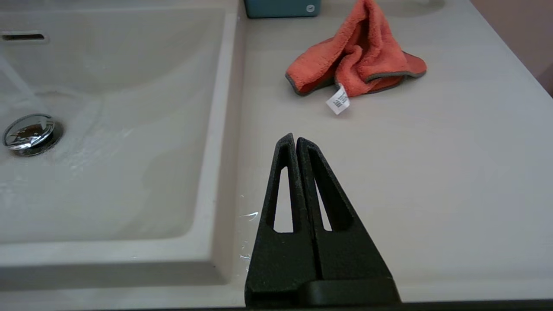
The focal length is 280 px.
| drain plug pixel | (30, 134) |
| pixel of the off-white counter | (432, 181) |
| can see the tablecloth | no |
| orange-red towel in frame | yes |
| depth of the sink basin at pixel (130, 130) | 0.372 m |
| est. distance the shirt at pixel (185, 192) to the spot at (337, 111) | not in the image |
